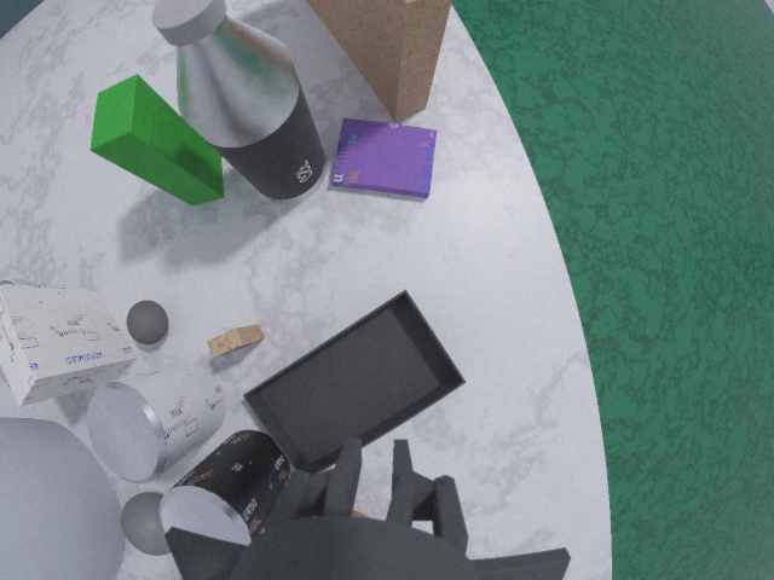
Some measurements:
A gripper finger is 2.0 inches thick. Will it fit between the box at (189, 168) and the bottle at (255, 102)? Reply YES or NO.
NO.
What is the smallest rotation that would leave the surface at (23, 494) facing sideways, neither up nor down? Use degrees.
4 deg.
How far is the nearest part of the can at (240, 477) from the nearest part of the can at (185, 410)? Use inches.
0.5 inches.
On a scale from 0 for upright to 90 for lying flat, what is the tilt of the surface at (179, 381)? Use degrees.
0 deg.
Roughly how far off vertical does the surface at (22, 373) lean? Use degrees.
90 deg.
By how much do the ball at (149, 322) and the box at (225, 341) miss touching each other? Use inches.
2.4 inches.
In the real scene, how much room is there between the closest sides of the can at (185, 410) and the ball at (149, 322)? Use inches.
0.9 inches.
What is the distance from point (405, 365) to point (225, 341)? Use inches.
5.7 inches.
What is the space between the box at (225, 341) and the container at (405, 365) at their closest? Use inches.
1.2 inches.
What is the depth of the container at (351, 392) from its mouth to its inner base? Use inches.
1.1 inches.
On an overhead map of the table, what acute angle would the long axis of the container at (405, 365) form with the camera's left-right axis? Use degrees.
33 deg.
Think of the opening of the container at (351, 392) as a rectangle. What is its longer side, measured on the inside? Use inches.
5.9 inches.
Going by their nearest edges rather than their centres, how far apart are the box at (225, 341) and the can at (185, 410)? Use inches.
1.4 inches.
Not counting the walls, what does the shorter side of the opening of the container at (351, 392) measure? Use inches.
3.2 inches.
